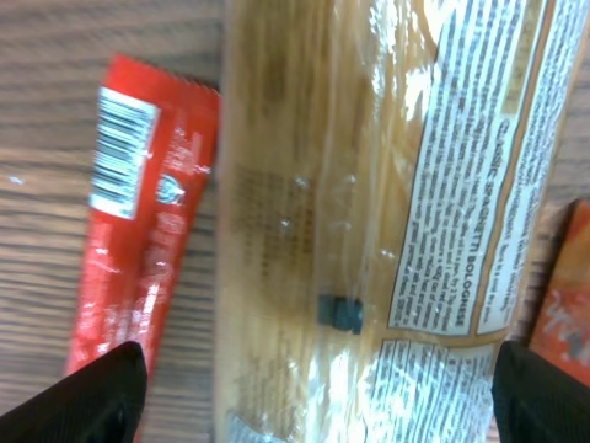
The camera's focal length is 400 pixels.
If this photo were flipped horizontally, which side would the barcode be on, right or left?
A. left
B. right
-> B.
If you kept only the pixel columns with index above width / 2, would the barcode still be visible?
A. no
B. yes
-> A.
